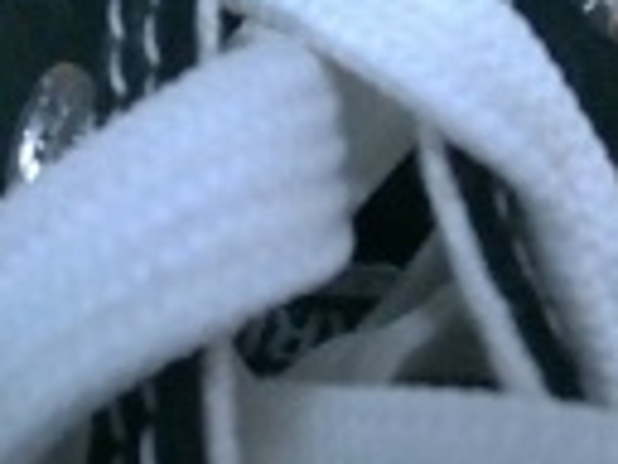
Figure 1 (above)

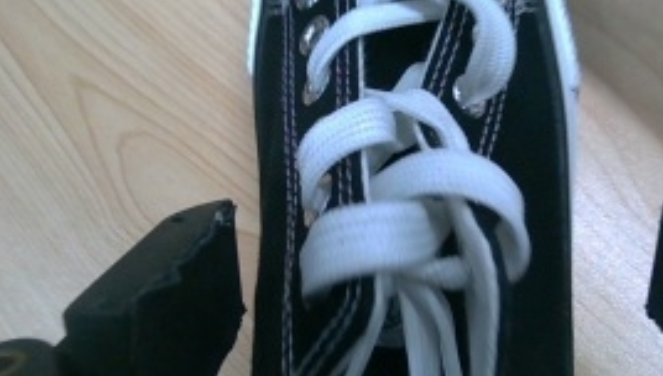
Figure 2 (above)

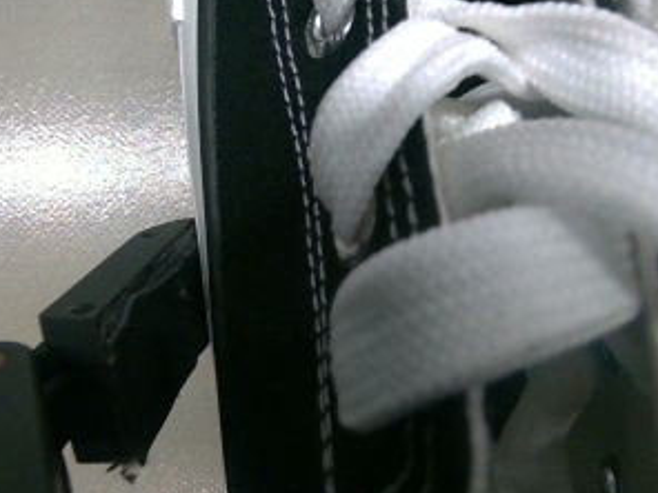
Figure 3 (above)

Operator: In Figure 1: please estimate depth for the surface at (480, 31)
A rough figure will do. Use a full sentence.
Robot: The range from the camera to the surface at (480, 31) is 6 centimetres.
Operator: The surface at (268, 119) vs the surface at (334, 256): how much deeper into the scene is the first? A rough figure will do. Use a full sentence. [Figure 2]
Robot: With the surface at (334, 256) set to zero depth, the surface at (268, 119) sits at 3 centimetres.
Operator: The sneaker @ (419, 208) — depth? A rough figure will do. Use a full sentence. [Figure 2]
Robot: From the look of it, the sneaker @ (419, 208) is 9 centimetres from the camera.
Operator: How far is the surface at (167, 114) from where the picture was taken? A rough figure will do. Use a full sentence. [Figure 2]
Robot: From the lens, the surface at (167, 114) is about 19 centimetres away.
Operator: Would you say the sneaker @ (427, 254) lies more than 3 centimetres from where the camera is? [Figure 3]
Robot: Yes
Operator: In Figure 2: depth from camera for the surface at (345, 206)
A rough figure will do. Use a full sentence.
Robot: Relative to the camera, the surface at (345, 206) sits at a depth of 9 centimetres.
